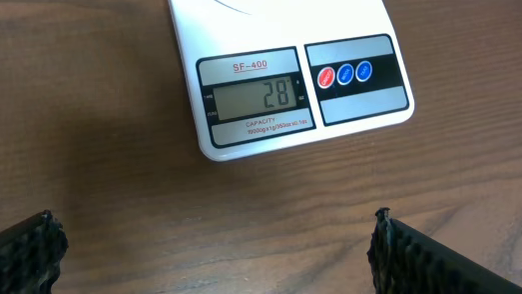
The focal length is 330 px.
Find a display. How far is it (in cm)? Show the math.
Location: (262, 96)
Opposite edges: (215, 104), (293, 90)
Size in the image = √((293 − 215)² + (104 − 90)²) = 79 px
Real size ≈ 5.1 cm
Distance from the camera = focal length × real size / size in the image = 330 × 5.1 / 79 = 21.3 cm
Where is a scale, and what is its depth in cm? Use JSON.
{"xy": [293, 62], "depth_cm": 21.0}
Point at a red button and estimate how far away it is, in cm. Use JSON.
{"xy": [327, 73], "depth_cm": 21.3}
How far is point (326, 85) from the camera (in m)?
0.21
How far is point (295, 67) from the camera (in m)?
0.21
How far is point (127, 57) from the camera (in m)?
0.21
